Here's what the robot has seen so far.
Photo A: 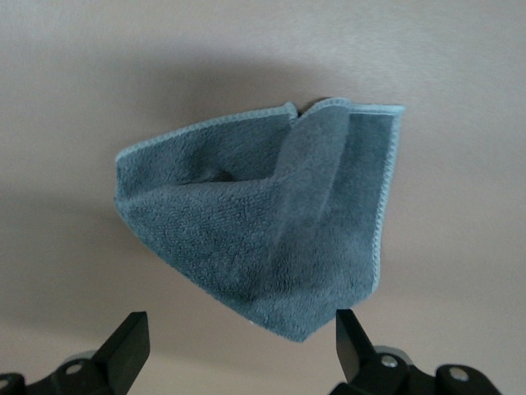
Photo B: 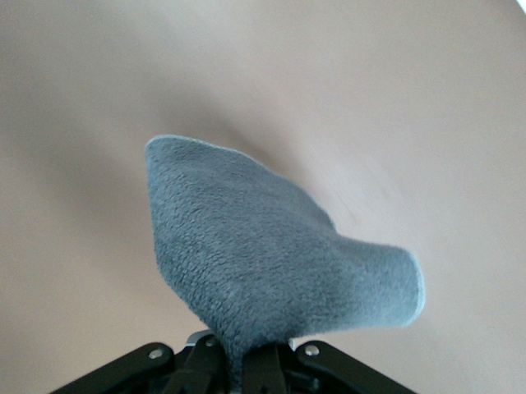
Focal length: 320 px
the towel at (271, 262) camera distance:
5 inches
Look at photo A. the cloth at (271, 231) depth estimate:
7 inches
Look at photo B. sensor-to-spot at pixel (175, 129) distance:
15 inches
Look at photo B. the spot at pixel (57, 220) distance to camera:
16 inches
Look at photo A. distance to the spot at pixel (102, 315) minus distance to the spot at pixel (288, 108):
3 inches
